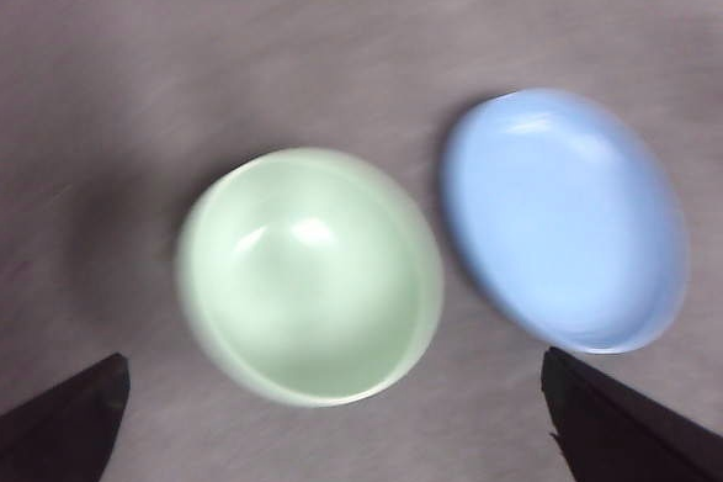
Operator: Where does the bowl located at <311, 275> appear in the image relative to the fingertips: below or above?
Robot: above
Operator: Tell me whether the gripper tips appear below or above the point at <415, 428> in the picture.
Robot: above
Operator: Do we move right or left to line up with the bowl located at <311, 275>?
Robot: left
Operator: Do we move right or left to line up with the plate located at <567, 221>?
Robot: right
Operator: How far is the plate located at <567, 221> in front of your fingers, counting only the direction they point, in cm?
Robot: 29.0
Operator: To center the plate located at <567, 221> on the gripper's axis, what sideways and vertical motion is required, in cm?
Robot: right 17.0, down 6.8
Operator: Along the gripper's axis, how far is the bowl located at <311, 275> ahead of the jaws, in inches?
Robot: 8.3
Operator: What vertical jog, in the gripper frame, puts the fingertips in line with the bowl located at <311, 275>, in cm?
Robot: down 7.5
